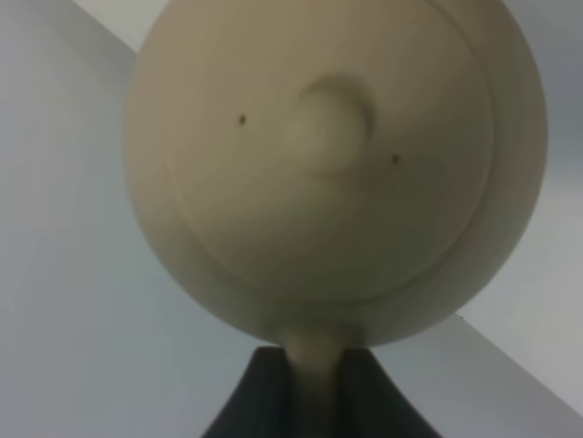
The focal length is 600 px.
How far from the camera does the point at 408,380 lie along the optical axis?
1.105 ft

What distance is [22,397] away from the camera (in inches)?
13.49

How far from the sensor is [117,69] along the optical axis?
14.53 inches

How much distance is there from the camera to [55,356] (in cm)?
34.8

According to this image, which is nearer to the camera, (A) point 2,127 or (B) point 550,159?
(B) point 550,159

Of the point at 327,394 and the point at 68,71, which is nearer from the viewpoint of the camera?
the point at 327,394

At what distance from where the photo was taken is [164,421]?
359 mm

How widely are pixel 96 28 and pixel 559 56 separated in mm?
280

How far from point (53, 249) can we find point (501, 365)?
10.27 inches

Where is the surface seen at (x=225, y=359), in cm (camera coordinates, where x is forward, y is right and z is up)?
(36.8, -4.0, -8.5)

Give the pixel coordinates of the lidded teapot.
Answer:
(330, 142)

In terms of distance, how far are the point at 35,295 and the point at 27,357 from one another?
0.034 metres

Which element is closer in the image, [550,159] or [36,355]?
[550,159]

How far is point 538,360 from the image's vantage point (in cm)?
31.5

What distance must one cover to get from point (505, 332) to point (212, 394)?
17.2 centimetres

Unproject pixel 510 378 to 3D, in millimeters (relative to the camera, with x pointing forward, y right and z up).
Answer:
(335, 120, -88)

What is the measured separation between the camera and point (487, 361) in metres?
0.336

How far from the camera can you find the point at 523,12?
177 millimetres
